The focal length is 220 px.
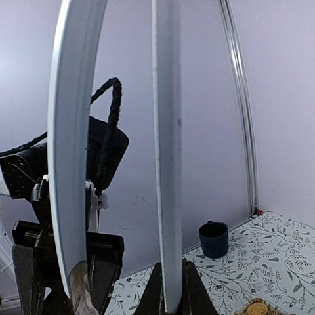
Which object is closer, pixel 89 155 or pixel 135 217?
pixel 89 155

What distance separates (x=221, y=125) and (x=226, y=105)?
7.6 cm

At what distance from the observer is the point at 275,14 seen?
532mm

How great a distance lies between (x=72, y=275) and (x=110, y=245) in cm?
11.8

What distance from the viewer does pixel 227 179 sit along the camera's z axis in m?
0.798

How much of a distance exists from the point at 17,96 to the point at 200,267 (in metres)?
0.697

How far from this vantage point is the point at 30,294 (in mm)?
120

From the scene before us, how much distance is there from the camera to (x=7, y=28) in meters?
0.454

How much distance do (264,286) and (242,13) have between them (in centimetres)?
87.3

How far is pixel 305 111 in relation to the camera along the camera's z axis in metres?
0.558

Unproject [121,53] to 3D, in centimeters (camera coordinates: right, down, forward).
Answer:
(-10.5, -29.3, 58.7)

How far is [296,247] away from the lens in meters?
0.548

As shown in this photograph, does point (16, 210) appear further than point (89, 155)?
Yes

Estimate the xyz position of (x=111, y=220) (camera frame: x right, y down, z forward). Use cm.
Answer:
(-14.1, 19.0, 64.9)

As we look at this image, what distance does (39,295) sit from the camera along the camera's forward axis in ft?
0.440

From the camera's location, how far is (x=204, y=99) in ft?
2.351

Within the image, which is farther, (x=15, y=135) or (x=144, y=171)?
(x=144, y=171)

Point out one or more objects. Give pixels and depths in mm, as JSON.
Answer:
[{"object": "dark cup", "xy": [214, 238], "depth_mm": 594}]
